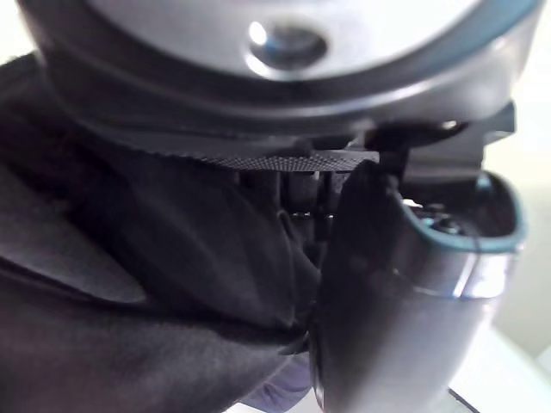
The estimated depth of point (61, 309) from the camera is 6.9 centimeters.
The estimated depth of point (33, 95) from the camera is 6.6 centimeters.
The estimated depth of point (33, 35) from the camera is 4.3 centimeters.
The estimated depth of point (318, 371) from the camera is 7.3 centimeters.
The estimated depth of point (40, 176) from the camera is 7.1 centimeters.
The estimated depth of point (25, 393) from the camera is 6.2 centimeters.
